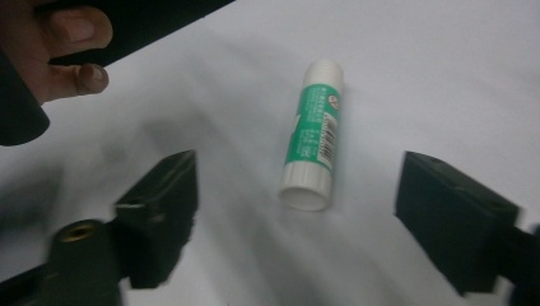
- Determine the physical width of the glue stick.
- 0.024m.
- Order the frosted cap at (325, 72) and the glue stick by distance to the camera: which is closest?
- The glue stick.
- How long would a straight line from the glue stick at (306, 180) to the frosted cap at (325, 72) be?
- 0.079m.
